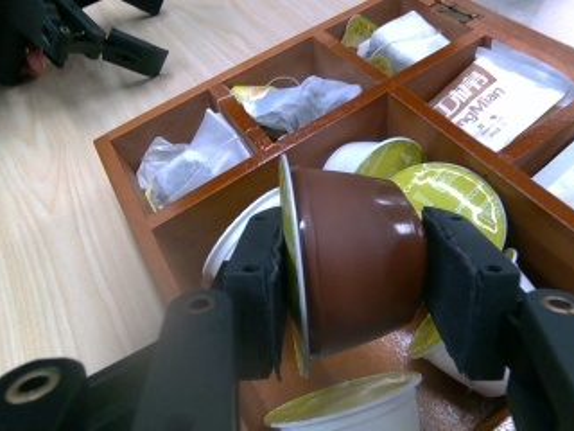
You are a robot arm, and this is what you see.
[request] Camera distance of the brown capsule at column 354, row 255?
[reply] Looks like 3.3 inches.
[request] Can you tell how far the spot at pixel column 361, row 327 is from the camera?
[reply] That's 3.4 inches.
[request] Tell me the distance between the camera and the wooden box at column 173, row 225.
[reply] Depth: 6.4 inches.
